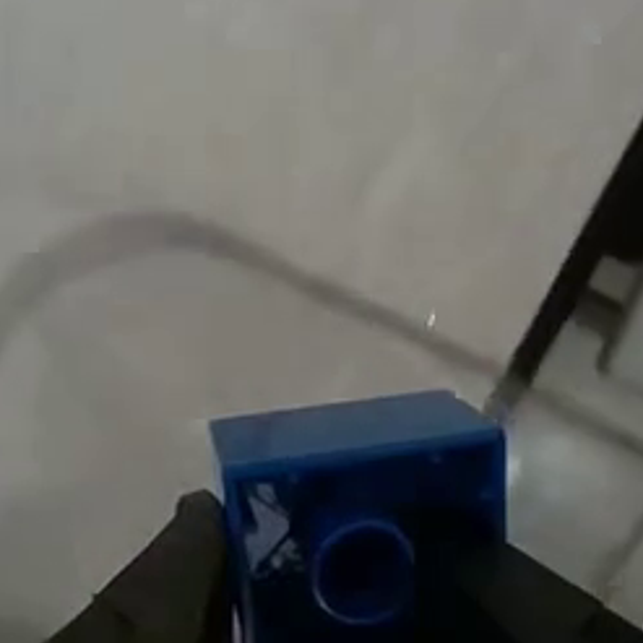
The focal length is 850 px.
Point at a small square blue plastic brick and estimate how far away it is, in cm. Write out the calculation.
Position in the image: (365, 480)
Edge pixels: (235, 570), (503, 535)
Size in pixels = sqrt((503 - 235)^2 + (570 - 535)^2) = 270 px
Actual size: about 3.0 cm
Distance = focal length * actual size / size in pixels = 850 * 3.0 / 270 = 9.4 cm
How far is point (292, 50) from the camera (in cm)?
25.0
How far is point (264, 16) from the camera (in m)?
0.241
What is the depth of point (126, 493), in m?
0.296
